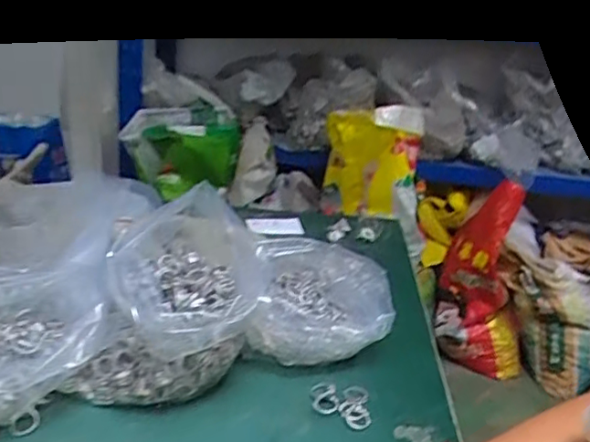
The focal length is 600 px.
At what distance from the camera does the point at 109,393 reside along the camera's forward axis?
1.633 ft

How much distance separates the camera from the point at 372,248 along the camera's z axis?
82.8 cm

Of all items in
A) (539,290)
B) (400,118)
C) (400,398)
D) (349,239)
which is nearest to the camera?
(400,398)

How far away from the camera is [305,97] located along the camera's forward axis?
6.225 ft

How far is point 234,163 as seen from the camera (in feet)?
6.371

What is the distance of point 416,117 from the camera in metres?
1.665

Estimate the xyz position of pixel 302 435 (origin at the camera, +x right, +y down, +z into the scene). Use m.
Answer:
(0.006, 0.172, 0.485)

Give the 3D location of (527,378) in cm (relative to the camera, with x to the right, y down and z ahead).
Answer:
(71.2, 48.2, 185.3)

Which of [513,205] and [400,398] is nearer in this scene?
[400,398]

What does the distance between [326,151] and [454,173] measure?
1.357 feet

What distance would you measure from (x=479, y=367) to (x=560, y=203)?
2.237ft

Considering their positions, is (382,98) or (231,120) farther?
(231,120)

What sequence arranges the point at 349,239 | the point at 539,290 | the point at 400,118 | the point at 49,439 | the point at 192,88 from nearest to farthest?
the point at 49,439
the point at 349,239
the point at 400,118
the point at 539,290
the point at 192,88

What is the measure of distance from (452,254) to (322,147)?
1.724 feet

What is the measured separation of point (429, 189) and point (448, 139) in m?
0.164

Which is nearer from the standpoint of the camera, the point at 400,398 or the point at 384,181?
the point at 400,398

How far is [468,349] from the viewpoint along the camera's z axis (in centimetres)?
183.9

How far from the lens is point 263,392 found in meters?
0.528

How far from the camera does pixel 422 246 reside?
71.79 inches

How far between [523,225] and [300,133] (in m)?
0.836

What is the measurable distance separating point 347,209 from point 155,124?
63.4 cm

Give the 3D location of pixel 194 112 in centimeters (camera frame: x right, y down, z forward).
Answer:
(-30.8, -33.3, 186.2)

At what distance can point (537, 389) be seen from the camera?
1.858m
